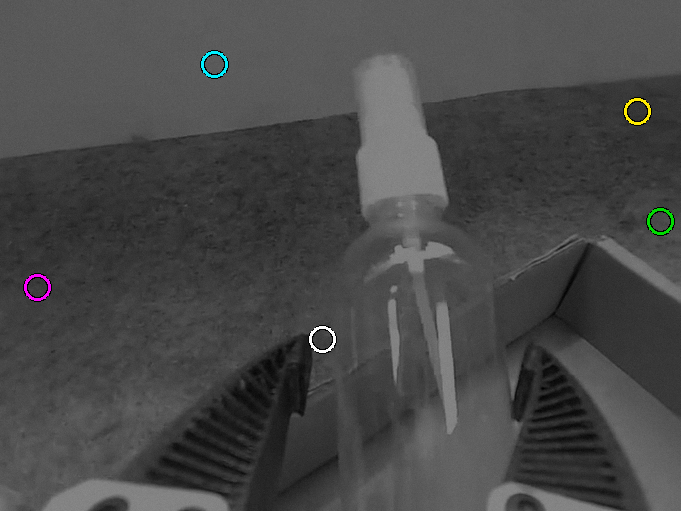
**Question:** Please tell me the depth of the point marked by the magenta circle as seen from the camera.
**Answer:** 21.3 cm.

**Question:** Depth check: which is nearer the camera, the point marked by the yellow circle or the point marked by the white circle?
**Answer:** The point marked by the white circle.

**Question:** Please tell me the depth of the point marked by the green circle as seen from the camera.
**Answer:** 22.6 cm.

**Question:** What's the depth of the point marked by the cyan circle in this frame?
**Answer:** 25.9 cm.

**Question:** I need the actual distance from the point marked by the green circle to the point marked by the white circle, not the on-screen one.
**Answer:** 16.7 cm.

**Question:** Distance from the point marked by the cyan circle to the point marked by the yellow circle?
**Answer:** 24.5 cm.

